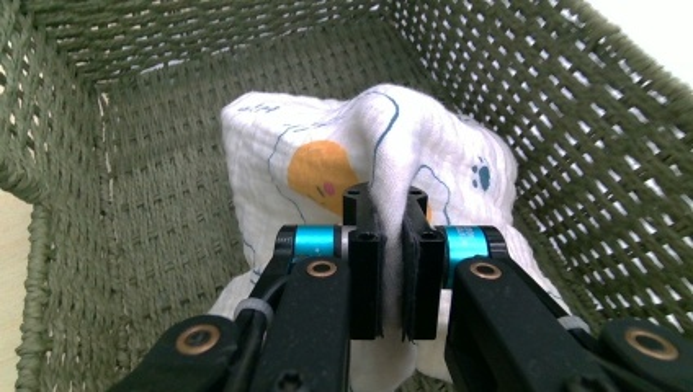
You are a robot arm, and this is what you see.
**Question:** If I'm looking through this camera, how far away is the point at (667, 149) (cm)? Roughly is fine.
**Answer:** Its depth is about 14cm.

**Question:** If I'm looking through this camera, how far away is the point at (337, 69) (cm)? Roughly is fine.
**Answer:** Its depth is about 29cm.

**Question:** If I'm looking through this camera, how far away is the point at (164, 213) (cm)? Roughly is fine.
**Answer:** Its depth is about 23cm.

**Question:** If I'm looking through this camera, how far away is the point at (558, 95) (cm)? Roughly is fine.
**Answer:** Its depth is about 17cm.

